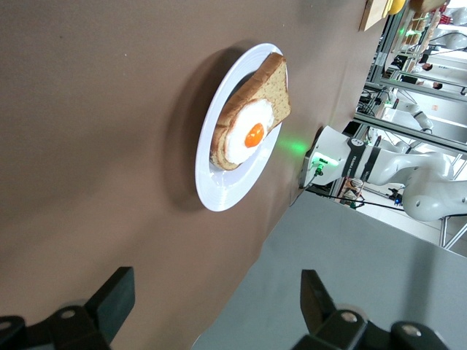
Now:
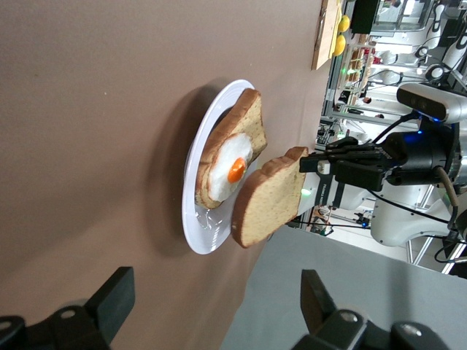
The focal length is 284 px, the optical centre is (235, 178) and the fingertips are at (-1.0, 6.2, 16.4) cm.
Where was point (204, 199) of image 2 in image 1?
[220, 161]
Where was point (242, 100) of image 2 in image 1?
[266, 65]
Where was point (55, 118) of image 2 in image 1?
[77, 77]
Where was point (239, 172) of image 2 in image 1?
[257, 137]
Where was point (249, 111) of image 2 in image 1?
[272, 77]
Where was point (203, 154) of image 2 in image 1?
[221, 117]
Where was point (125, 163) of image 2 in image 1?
[144, 121]
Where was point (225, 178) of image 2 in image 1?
[242, 142]
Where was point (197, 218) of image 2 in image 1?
[211, 177]
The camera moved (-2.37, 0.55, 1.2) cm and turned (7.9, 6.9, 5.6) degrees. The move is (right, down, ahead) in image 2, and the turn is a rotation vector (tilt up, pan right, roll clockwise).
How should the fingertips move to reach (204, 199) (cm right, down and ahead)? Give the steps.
In image 1: (220, 161)
Lens distortion: small
Without the rotation = (220, 161) rotated by (-7.9, -6.9, -5.6) degrees = (186, 204)
Disparity in x = 186 - 204 = -18 px
Pixels from centre = 186 - 235 = -49 px
Depth = (focal length · move right - pixels from centre · move ahead) / disparity = (284 · (-2.37) - (-49) · 1.2) / (-18) = (-673.08 - (-58.8)) / (-18) = -614.28 / (-18) = 34.1 cm
Right of the camera = (x - centre x) · depth / focal length = (204 - 235) · 34.1 / 284 = -3.7 cm
Down from the camera = (y - centre y) · depth / focal length = (199 - 178) · 34.1 / 284 = 2.5 cm
Offset = (right, down, depth) - fingertips = (-3.7, 2.5, 34.1) - (-1.0, 6.2, 16.4) = (-2.7, -3.7, 17.7) cm
Between the fingers? no
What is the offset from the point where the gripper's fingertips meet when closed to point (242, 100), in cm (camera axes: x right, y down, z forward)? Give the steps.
In image 1: (266, 65)
Lens distortion: small
Without the rotation = (266, 65) rotated by (-7.9, -6.9, -5.6) degrees = (222, 108)
Disparity in x = 222 - 242 = -20 px
Pixels from centre = 222 - 235 = -13 px
Depth = (focal length · move right - pixels from centre · move ahead) / disparity = (284 · (-2.37) - (-13) · 1.2) / (-20) = (-673.08 - (-15.6)) / (-20) = -657.48 / (-20) = 32.9 cm
Right of the camera = (x - centre x) · depth / focal length = (242 - 235) · 32.9 / 284 = 0.8 cm
Down from the camera = (y - centre y) · depth / focal length = (100 - 178) · 32.9 / 284 = -9.0 cm
Offset = (right, down, depth) - fingertips = (0.8, -9.0, 32.9) - (-1.0, 6.2, 16.4) = (1.8, -15.2, 16.5) cm
Between the fingers? no
